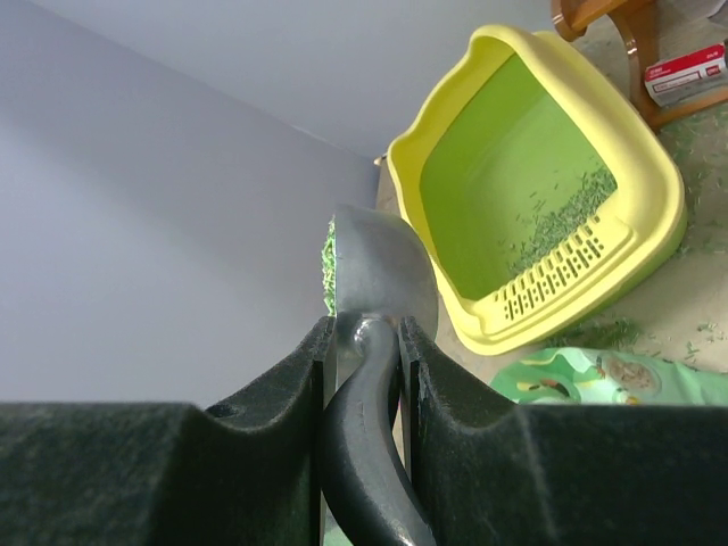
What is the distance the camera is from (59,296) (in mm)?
670

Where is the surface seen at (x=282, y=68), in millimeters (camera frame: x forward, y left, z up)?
(789, 158, 374)

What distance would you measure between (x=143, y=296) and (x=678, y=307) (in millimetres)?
737

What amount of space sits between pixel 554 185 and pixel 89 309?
0.703m

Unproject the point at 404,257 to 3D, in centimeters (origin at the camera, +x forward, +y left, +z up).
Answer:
(16.4, -1.2, 0.8)

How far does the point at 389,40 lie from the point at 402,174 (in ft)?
0.774

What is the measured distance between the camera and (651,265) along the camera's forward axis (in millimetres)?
410

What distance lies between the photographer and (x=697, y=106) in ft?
1.369

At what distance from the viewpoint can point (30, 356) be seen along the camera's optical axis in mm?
638

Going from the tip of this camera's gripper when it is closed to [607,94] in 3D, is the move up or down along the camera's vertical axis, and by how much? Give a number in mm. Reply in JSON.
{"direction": "up", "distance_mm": 194}

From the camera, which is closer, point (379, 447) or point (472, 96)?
point (379, 447)

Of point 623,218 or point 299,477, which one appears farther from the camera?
point 623,218

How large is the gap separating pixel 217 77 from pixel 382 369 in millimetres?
874

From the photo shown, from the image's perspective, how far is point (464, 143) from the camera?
672mm

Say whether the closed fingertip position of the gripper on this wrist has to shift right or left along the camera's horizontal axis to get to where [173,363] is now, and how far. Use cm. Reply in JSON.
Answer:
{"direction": "left", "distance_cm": 32.8}

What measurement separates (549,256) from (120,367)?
0.646 m

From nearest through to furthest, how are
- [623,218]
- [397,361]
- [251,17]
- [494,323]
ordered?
[397,361] → [623,218] → [494,323] → [251,17]

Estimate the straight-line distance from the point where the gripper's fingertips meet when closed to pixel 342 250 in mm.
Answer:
28

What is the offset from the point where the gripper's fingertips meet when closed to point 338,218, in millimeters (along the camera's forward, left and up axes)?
(18, 11, 38)

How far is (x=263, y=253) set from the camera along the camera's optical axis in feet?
2.825

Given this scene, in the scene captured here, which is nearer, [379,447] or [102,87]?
[379,447]

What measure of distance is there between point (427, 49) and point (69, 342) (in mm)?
711

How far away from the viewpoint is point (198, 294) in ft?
2.562

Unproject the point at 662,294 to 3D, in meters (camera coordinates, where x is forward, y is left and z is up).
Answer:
(0.429, -0.282, -0.015)

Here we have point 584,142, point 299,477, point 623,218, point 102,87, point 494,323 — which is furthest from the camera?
point 102,87

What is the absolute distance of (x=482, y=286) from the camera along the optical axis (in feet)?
1.954

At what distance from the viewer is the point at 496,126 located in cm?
65.2
